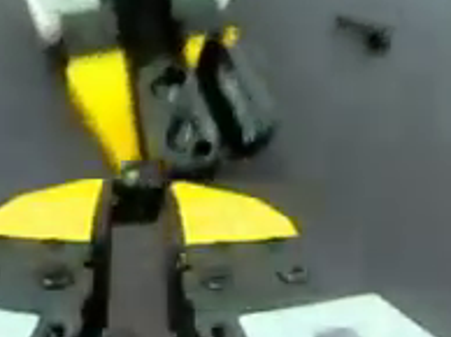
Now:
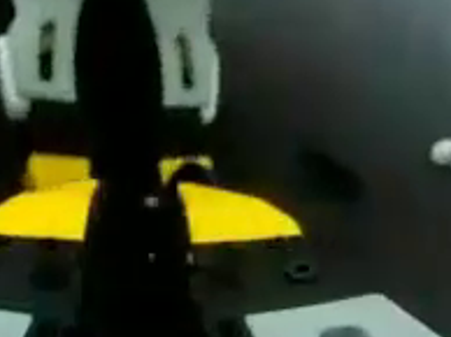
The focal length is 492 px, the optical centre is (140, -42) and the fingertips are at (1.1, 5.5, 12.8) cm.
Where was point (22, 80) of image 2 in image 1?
[48, 0]
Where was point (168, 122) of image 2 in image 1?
[188, 10]
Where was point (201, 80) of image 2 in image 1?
out of view
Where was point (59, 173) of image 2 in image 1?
[96, 77]
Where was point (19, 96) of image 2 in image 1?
[49, 14]
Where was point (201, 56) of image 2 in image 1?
out of view
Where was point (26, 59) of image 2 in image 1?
out of view
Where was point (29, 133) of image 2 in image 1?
[63, 51]
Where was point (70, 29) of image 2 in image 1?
out of view
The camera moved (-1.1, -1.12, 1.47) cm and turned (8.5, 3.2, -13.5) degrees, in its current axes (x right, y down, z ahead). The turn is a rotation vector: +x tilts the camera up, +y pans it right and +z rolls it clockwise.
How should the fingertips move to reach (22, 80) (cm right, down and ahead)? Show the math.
Same point in image 1: (48, 0)
Lens distortion: too large to triangulate
Depth ≈ 17.3 cm
Right of the camera ≈ -4.3 cm
Down from the camera ≈ 4.5 cm
From the fingertips = (right, down, depth) - fingertips = (-4.3, 4.5, 17.3) - (1.1, 5.5, 12.8) = (-5.4, -1.0, 4.5) cm
Would the fingertips close on that exact spot? no
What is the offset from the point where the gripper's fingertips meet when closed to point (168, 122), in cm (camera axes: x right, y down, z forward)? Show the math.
Same point in image 1: (188, 10)
Lens distortion: too large to triangulate
Depth ≈ 17.9 cm
Right of the camera ≈ 1.1 cm
Down from the camera ≈ 6.2 cm
From the fingertips = (right, down, depth) - fingertips = (1.1, 6.2, 17.9) - (1.1, 5.5, 12.8) = (0.0, 0.7, 5.1) cm
Would the fingertips close on that exact spot? no
